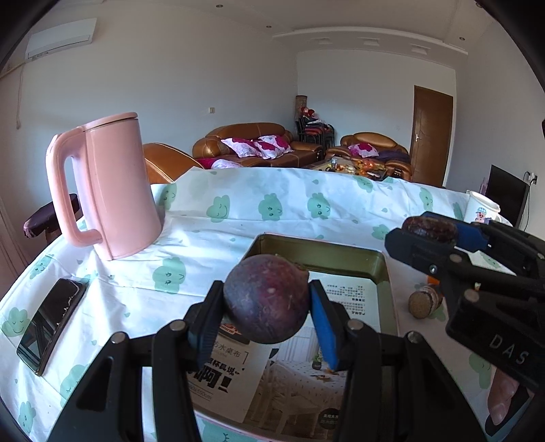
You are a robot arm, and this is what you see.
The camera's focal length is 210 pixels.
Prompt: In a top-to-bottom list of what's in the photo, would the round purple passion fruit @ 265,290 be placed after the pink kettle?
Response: Yes.

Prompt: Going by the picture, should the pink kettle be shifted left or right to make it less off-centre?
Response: Right.

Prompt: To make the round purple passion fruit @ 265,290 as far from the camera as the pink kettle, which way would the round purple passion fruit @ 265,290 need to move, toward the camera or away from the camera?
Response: Away from the camera.

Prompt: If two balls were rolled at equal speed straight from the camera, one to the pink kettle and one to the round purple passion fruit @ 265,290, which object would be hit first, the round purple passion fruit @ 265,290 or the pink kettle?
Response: The round purple passion fruit.

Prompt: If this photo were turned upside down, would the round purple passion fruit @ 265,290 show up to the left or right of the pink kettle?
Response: Left.

